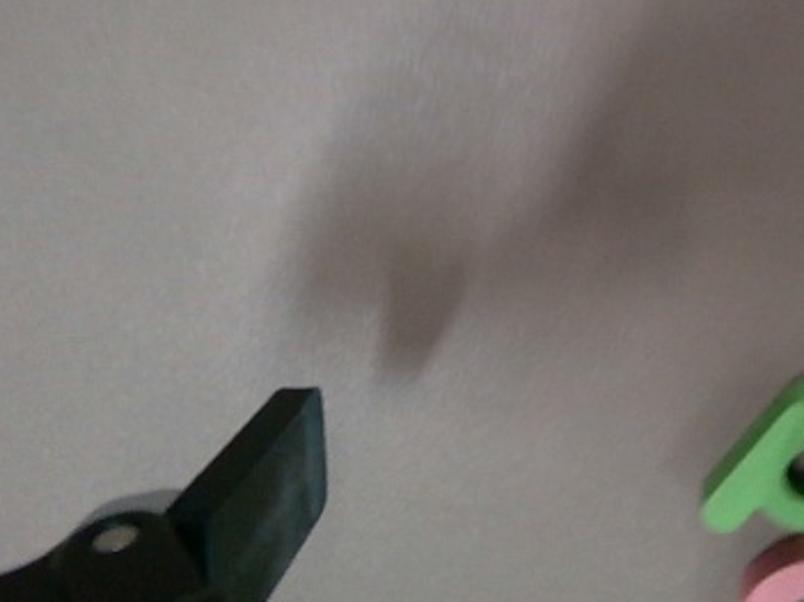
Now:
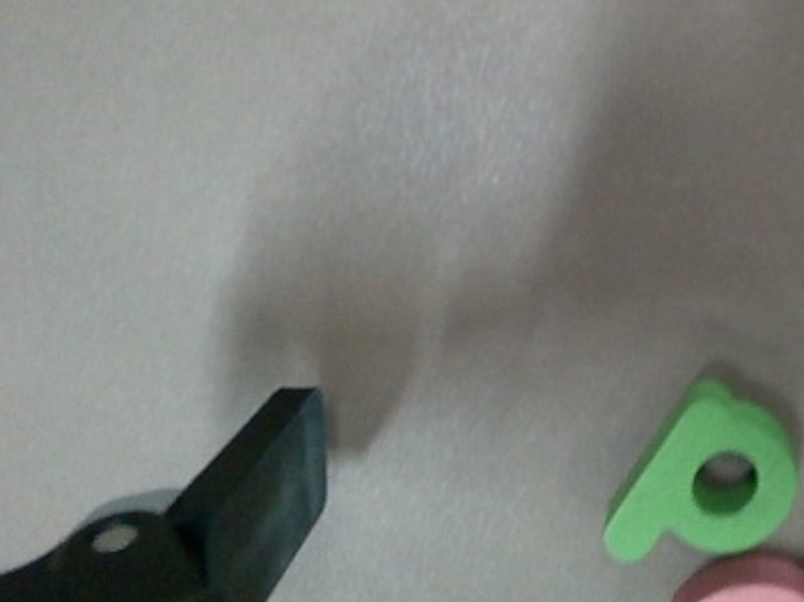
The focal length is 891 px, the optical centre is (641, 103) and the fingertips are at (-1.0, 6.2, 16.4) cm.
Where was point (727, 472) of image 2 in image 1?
out of view
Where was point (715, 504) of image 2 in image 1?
[800, 490]
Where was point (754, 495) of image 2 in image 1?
out of view
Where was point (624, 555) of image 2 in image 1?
[719, 527]
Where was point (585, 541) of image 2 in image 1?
[680, 511]
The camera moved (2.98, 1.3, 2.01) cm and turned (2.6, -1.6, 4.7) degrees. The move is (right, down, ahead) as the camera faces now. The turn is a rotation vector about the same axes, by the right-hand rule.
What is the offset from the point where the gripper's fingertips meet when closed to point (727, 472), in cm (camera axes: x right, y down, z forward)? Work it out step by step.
Match in image 1: out of view, so can't triangulate
Depth ~ 15.2 cm
Right of the camera = (x - centre x) * depth / focal length = (727 - 641) * 15.2 / 891 = 1.5 cm
Down from the camera = (y - centre y) * depth / focal length = (472 - 103) * 15.2 / 891 = 6.3 cm
Offset = (right, down, depth) - fingertips = (1.5, 6.3, 15.2) - (-1.0, 6.2, 16.4) = (2.5, 0.1, -1.2) cm
If I closed now, would that point be between the fingertips? maybe
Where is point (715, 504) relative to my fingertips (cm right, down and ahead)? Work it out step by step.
Match in image 1: (800, 490)
Lens distortion: small
Corrected for the turn = (800, 490) rotated by (-2.6, 1.6, -4.7) degrees = (863, 526)
Shift in x = 863 - 715 = 148 px
Pixels from centre = 863 - 641 = 222 px
Depth = (focal length * move right - pixels from centre * move ahead) / shift = (891 * 2.98 - 222 * 2.01) / 148 = (2655.18 - 446.22) / 148 = 2208.96 / 148 = 14.9 cm
Right of the camera = (x - centre x) * depth / focal length = (715 - 641) * 14.9 / 891 = 1.2 cm
Down from the camera = (y - centre y) * depth / focal length = (504 - 103) * 14.9 / 891 = 6.7 cm
Offset = (right, down, depth) - fingertips = (1.2, 6.7, 14.9) - (-1.0, 6.2, 16.4) = (2.2, 0.5, -1.5) cm
If I closed now, would that point be between the fingertips? maybe
